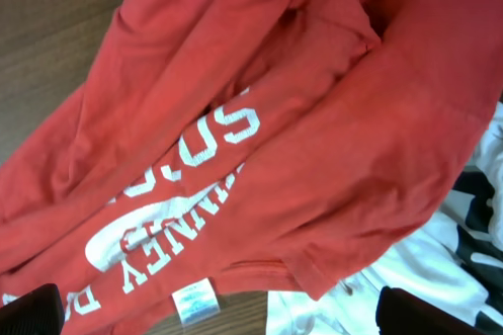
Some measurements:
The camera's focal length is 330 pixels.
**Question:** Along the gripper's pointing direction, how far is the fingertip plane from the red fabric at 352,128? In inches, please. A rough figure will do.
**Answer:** 7 in

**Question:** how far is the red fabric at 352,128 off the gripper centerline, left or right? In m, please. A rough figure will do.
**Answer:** right by 0.09 m

